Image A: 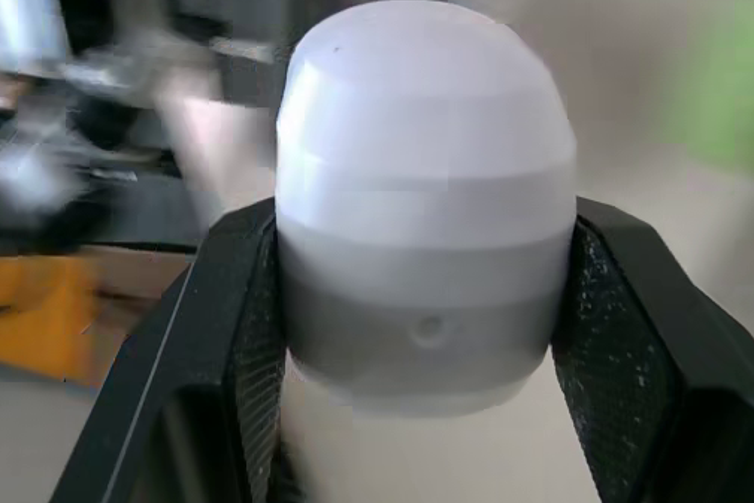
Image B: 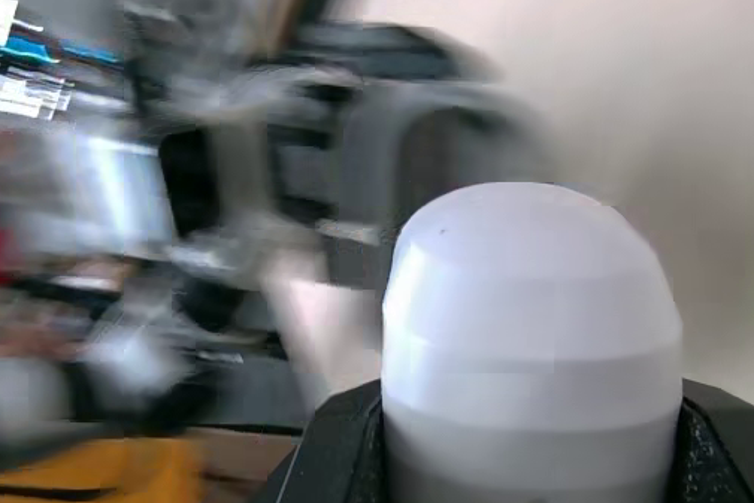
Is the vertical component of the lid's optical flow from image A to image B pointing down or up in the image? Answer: down
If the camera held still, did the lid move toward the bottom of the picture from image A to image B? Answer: yes
